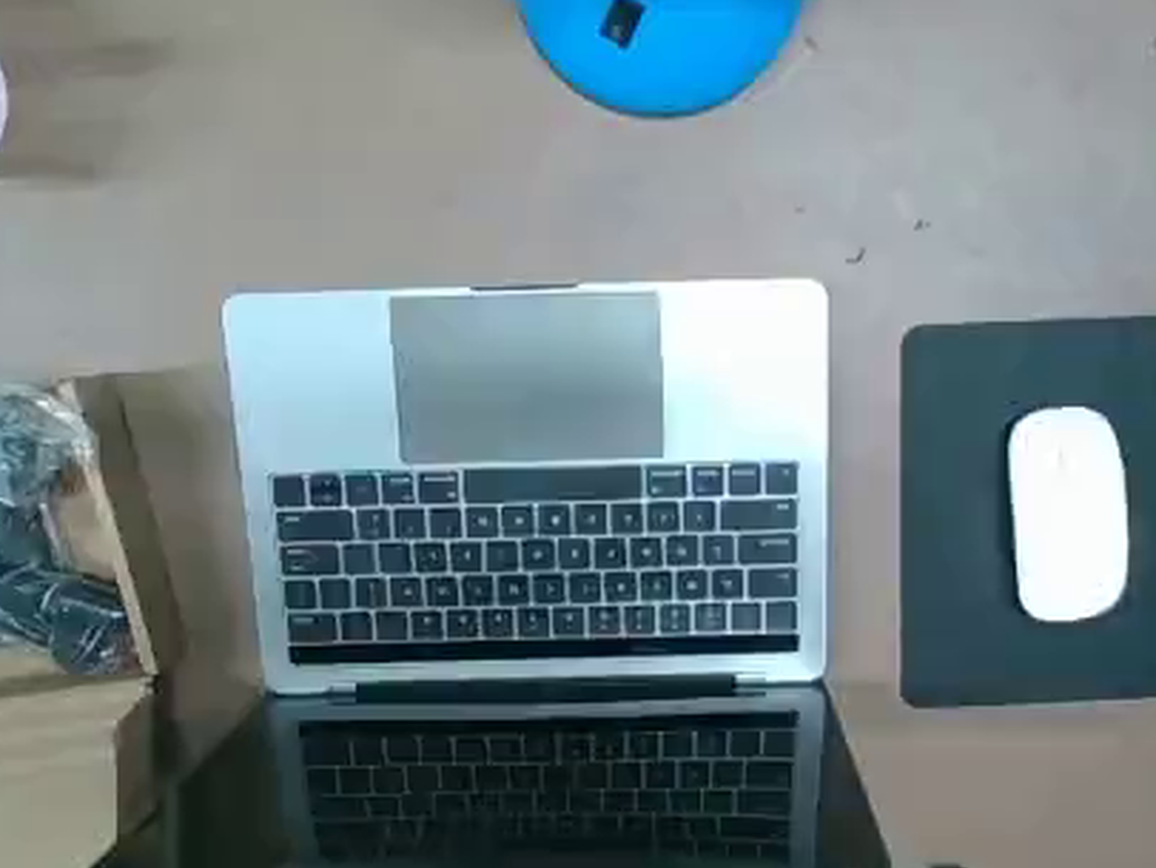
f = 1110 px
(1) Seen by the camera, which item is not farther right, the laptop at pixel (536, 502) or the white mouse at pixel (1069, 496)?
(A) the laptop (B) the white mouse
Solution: A
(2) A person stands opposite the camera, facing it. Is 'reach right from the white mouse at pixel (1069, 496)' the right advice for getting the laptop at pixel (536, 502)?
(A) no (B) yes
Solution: B
